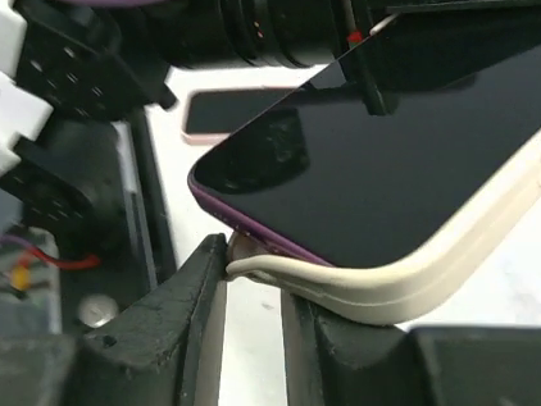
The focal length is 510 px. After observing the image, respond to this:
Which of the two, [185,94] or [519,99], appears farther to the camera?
[185,94]

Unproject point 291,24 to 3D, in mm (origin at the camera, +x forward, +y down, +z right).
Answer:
(191, -68, 8)

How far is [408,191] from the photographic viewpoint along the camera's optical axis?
96 millimetres

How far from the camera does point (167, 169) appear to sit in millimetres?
518

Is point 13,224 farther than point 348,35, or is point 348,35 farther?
point 13,224

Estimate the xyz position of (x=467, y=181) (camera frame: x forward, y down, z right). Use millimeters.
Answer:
(92, -4, 36)

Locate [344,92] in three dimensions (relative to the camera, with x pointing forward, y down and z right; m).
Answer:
(0.131, -0.029, 0.019)

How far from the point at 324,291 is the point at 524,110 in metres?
0.054

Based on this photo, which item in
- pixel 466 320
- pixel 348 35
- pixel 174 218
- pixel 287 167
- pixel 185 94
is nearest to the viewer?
pixel 287 167

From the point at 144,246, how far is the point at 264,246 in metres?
0.378

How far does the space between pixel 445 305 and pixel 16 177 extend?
1.131ft

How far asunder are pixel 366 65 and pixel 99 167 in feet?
0.954

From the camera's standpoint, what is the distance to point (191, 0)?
216 mm

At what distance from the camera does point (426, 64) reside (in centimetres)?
12.7

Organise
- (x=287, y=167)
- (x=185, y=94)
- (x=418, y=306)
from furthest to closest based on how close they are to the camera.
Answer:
(x=185, y=94)
(x=287, y=167)
(x=418, y=306)

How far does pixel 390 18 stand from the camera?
0.503ft

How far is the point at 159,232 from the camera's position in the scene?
1.559 feet

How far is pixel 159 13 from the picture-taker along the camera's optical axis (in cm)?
22.7

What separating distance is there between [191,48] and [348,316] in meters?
0.178

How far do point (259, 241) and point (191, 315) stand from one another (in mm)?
25

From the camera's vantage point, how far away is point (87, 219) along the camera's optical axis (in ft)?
1.302

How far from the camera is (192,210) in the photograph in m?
0.487
